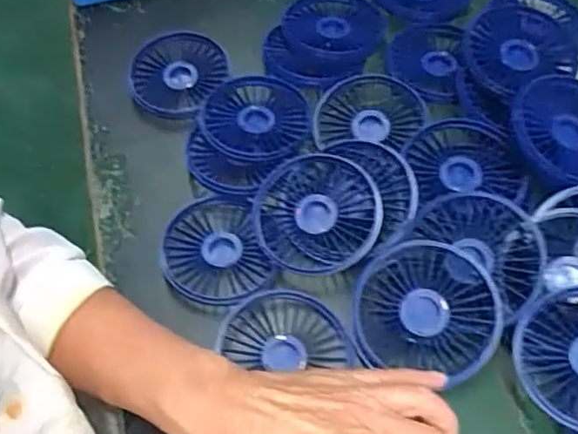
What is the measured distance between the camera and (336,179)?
0.460 m

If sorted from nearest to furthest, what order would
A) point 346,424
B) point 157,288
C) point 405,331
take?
point 346,424 → point 405,331 → point 157,288

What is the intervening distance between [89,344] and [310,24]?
34.2 centimetres

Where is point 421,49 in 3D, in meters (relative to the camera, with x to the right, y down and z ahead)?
(0.112, -0.142, 0.537)

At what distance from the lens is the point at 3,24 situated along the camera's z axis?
163.0cm

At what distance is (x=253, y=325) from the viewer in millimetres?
423

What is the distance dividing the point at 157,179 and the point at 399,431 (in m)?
0.275

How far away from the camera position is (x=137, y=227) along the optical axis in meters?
0.471

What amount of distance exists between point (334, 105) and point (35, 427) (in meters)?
0.344

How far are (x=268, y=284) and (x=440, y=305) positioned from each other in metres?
0.117

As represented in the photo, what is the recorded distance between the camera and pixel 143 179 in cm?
50.0

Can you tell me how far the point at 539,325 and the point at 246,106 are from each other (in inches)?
10.41

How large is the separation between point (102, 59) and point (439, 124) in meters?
0.302

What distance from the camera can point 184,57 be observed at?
54.6 centimetres

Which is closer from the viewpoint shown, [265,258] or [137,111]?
[265,258]

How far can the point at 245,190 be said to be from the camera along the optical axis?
46.7 cm

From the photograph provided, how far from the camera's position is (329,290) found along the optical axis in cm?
44.0

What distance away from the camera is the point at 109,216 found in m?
0.483

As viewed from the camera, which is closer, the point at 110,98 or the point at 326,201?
the point at 326,201

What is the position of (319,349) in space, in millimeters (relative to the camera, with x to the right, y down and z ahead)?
(20, 89, 420)

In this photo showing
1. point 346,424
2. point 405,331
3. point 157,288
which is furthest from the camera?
point 157,288

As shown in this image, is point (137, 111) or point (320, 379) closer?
point (320, 379)

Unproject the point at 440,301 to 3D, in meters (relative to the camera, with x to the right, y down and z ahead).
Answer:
(0.095, 0.053, 0.400)
